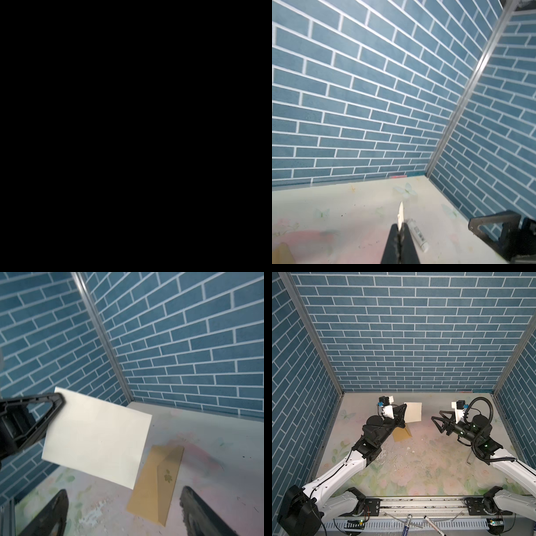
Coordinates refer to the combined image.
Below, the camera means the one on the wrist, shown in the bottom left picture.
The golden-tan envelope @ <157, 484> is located 35 centimetres from the end effector's fingertips.
